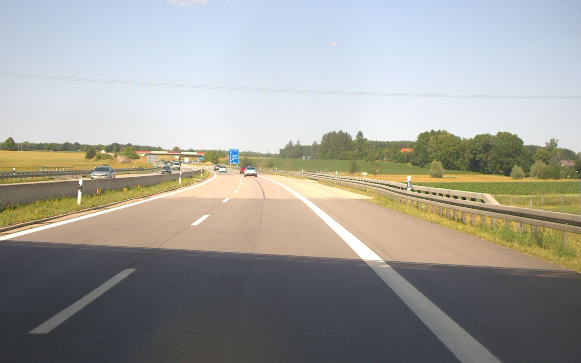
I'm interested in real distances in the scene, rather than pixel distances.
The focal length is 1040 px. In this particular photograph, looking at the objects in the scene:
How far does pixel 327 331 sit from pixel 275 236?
42.9 feet

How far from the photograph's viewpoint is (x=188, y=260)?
17015mm

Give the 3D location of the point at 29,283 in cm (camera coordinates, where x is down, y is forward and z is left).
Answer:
(137, 1354, 339)

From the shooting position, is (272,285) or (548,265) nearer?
(272,285)

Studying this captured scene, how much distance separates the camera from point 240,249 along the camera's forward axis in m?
19.4

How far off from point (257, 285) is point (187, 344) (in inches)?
176

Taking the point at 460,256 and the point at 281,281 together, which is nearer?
the point at 281,281

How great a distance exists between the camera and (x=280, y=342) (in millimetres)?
9035

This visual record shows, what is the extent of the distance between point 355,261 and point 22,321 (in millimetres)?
7579

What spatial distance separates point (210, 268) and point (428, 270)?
326 cm

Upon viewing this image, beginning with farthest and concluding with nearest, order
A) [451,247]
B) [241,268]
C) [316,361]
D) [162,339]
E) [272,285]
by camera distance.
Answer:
1. [451,247]
2. [241,268]
3. [272,285]
4. [162,339]
5. [316,361]

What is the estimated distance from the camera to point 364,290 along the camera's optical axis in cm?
1296

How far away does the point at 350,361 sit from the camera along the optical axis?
816 cm

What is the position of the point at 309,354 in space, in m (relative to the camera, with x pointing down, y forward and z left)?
(1.43, 8.49, -0.17)

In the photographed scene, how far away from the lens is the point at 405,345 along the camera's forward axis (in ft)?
29.5

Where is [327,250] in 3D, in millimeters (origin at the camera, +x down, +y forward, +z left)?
(1313, 18981, -710)

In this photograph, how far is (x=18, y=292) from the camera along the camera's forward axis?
12.5 m

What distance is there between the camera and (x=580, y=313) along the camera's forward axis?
1094 cm

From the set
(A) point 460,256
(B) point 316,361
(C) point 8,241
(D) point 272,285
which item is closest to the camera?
(B) point 316,361

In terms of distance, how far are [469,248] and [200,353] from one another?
38.8 feet

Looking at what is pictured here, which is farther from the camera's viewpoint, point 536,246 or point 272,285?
point 536,246

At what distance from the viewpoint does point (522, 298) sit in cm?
1244

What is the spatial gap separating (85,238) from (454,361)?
1462 cm
